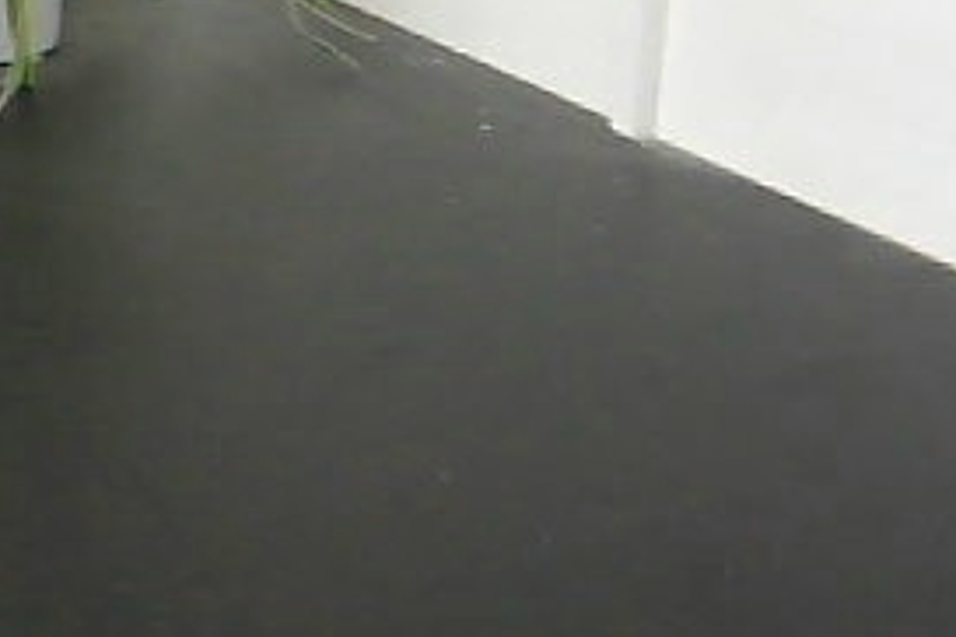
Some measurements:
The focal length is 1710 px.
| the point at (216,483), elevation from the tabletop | 0.0cm |
